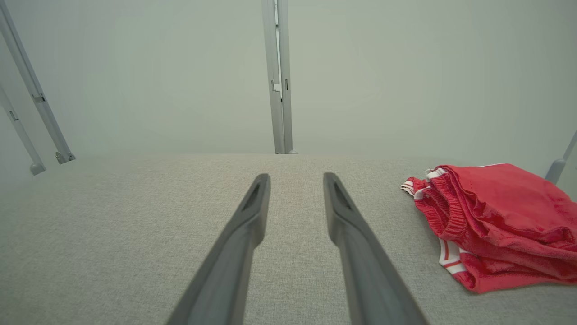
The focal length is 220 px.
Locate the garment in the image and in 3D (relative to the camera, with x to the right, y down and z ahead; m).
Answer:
(496, 212), at (0.202, 0.049, 0.209)

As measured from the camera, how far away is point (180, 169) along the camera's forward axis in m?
0.47

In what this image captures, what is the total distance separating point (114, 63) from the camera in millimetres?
802

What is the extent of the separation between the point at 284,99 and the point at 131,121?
637mm

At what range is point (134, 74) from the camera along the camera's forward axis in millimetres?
811

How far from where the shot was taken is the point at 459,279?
0.722ft

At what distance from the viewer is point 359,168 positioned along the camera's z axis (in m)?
0.45

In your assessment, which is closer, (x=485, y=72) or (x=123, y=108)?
(x=485, y=72)

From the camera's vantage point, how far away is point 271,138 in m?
0.85

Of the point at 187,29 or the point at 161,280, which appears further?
the point at 187,29

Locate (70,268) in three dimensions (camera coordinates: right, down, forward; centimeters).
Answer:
(-26.6, 13.0, 25.9)

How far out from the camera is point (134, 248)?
279 millimetres

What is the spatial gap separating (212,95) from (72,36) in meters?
0.57

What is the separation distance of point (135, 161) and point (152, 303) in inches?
16.13

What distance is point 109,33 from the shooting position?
756 millimetres

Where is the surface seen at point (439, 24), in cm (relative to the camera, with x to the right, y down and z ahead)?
(44.1, -39.9, 62.8)

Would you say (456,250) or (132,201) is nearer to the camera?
(456,250)

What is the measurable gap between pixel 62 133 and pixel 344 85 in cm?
124.9
